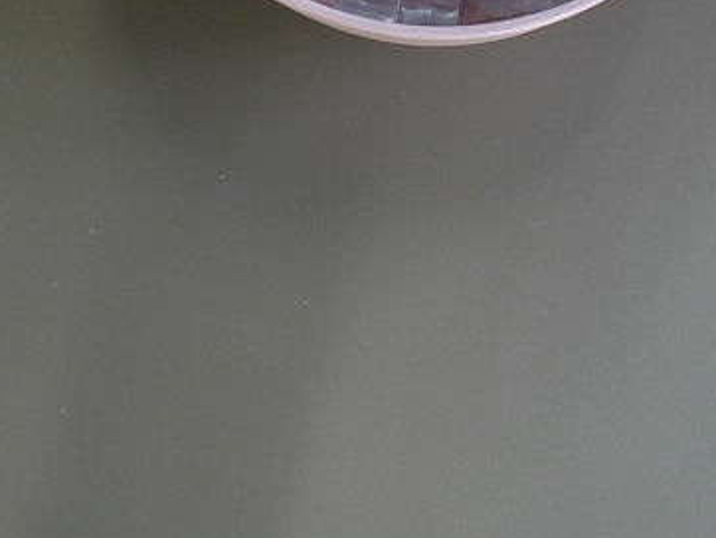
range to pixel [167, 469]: 35.4 cm
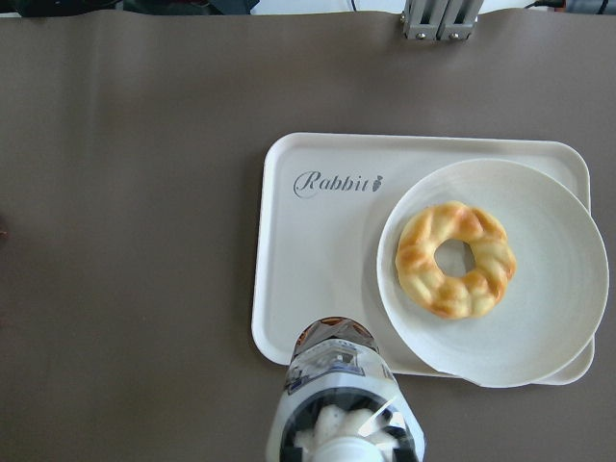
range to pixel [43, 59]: 48.8 cm
